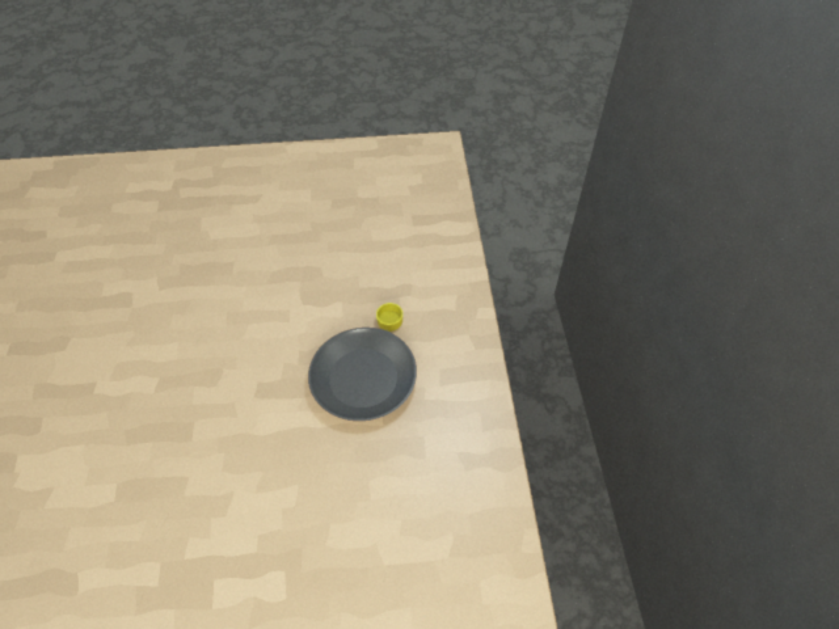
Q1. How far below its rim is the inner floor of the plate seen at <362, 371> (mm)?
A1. 18 mm

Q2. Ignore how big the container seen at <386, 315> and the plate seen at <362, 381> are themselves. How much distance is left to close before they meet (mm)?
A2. 12 mm

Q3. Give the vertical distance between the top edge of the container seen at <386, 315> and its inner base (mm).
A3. 18 mm

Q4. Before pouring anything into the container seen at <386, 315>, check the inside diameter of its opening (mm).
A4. 42 mm

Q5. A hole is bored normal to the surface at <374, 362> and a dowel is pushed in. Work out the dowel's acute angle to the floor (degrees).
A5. 90 deg

